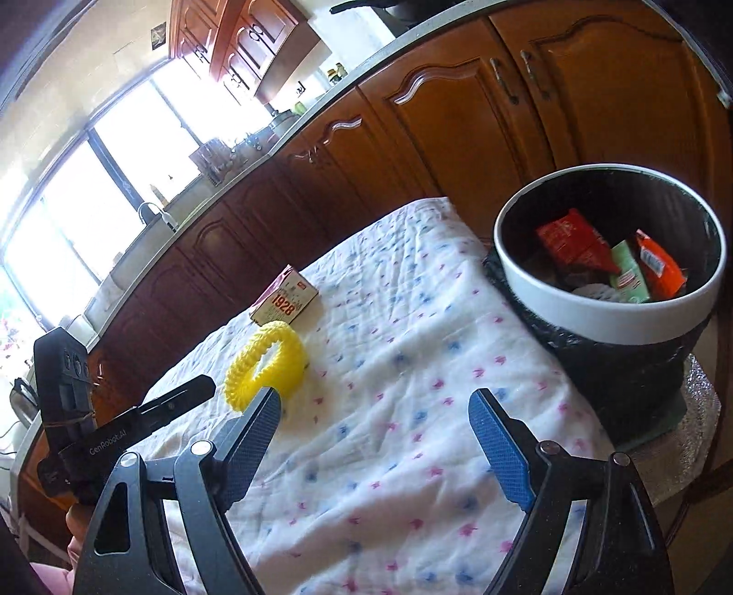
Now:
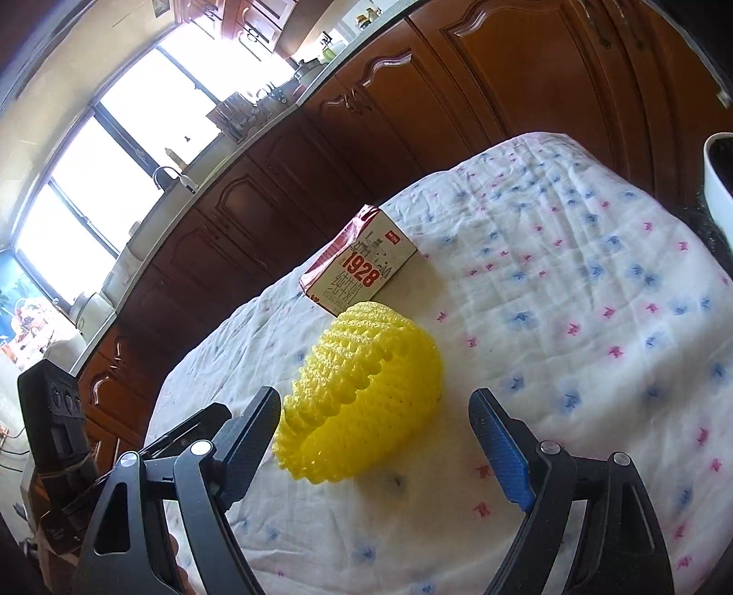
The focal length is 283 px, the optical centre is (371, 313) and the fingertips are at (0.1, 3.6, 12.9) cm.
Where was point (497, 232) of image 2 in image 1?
[360, 280]
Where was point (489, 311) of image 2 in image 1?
[339, 325]
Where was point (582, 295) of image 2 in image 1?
[387, 312]
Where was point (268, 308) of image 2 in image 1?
[231, 332]
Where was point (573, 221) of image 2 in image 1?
[402, 269]
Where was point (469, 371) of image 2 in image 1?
[322, 355]
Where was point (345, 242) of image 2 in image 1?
[274, 288]
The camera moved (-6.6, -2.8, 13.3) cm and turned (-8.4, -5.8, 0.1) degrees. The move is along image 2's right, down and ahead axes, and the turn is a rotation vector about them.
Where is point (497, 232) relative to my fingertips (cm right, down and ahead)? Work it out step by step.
Same point in image 1: (360, 280)
Lens distortion: too large to triangulate
Estimated depth ≈ 17.2 cm
Right of the camera ≈ 8.5 cm
Down from the camera ≈ -5.5 cm
From the fingertips = (right, down, depth) - fingertips = (8.5, -5.5, 17.2) - (0.1, 3.6, 12.9) = (8.4, -9.1, 4.3) cm
Between the fingers? no
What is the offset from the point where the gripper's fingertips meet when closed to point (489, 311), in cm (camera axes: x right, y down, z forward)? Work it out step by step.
Same point in image 1: (339, 325)
Lens distortion: small
Corrected for the turn = (339, 325) rotated by (8.4, 5.8, -0.1) degrees = (368, 283)
Disparity in x = 368 - 489 = -121 px
Pixels from centre = 368 - 371 = -3 px
Depth = (focal length × move right - pixels from centre × move ahead) / disparity = (283 × (-6.6) - (-3) × 13.3) / (-121) = (-1867.8 - (-39.9)) / (-121) = -1827.9 / (-121) = 15.1 cm
Right of the camera ≈ 6.7 cm
Down from the camera ≈ -0.1 cm
From the fingertips = (right, down, depth) - fingertips = (6.7, -0.1, 15.1) - (0.1, 3.6, 12.9) = (6.6, -3.7, 2.2) cm
Between the fingers? no
